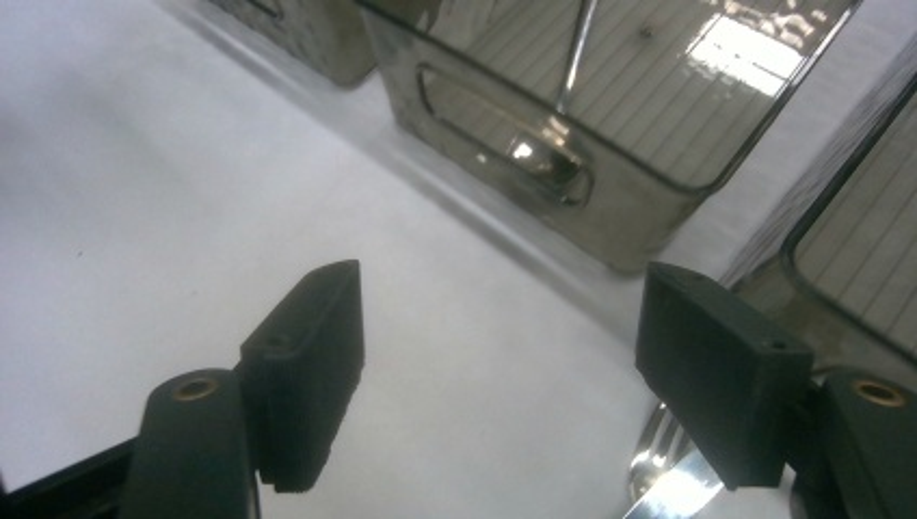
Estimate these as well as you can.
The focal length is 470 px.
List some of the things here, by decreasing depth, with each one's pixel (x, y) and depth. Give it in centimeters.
transparent gray plastic tray: [608, 122], 23.9 cm
transparent gray plastic tray: [835, 267], 20.0 cm
silver metal fork: [662, 442], 18.1 cm

